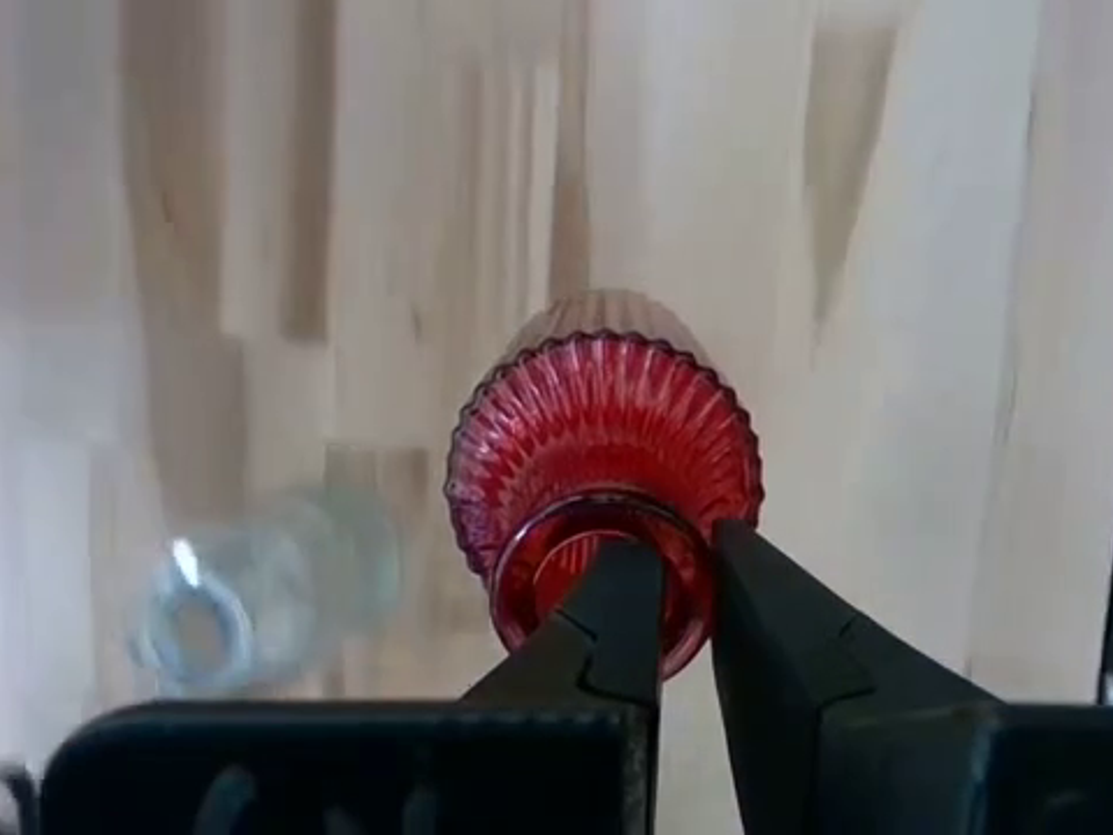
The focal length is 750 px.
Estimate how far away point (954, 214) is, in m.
0.284
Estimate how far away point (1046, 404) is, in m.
0.290
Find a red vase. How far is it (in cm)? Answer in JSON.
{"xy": [606, 441], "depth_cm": 11.9}
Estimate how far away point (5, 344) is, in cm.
30.9
